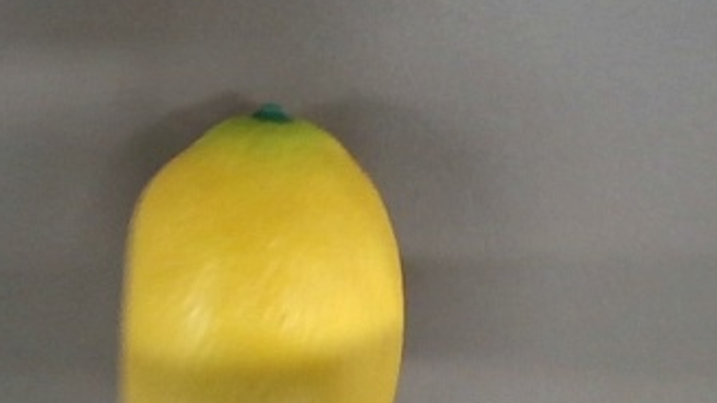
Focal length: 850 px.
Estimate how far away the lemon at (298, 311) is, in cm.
16.8
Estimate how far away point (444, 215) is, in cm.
21.1
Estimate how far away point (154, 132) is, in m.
0.21
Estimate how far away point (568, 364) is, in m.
0.22
